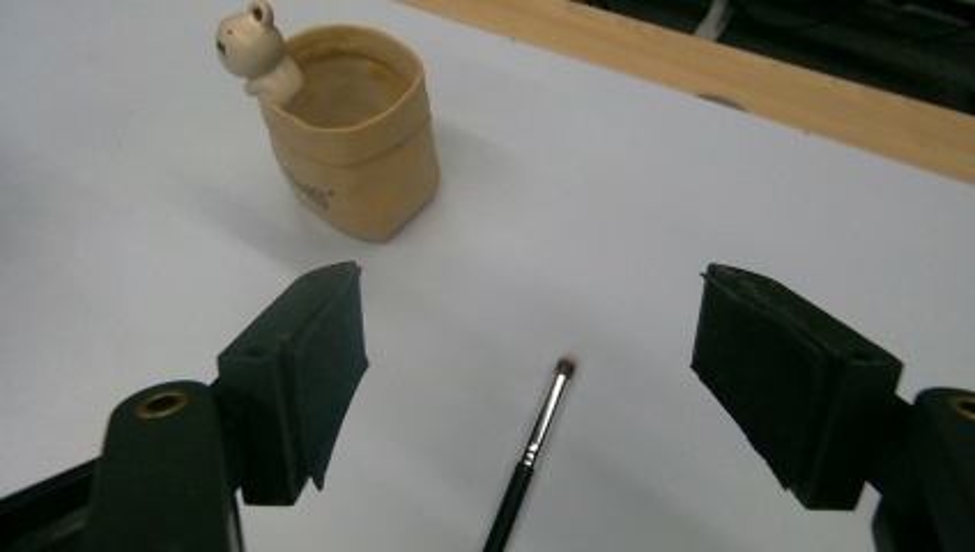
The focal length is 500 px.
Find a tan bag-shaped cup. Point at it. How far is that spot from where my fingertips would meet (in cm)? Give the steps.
Where the fingertips would meet: at (525, 314), depth ≈ 11.2 cm
Tan bag-shaped cup: at (350, 132), depth ≈ 19.7 cm
Ahead = object depth − fingertip depth = 19.7 − 11.2 = 8.5 cm
Right of the fingertips ≈ -6.2 cm
Down from the fingertips ≈ -6.6 cm
Total distance = √(ahead² + right² + down²) = √(8.5² + (-6.2)² + (-6.6)²) = 12.4 cm
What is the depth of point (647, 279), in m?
0.246
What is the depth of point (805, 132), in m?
0.298
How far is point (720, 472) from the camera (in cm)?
19.7
